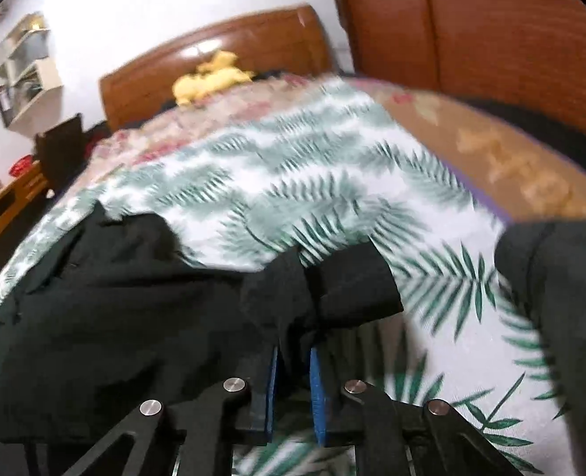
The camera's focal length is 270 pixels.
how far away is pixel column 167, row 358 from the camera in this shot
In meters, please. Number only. 0.149
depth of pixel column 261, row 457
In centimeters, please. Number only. 11.6
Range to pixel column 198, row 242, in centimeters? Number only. 29.7
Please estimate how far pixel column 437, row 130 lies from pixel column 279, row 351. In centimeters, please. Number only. 37.5
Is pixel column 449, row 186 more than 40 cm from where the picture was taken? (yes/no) No
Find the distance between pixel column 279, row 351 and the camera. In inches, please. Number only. 4.0
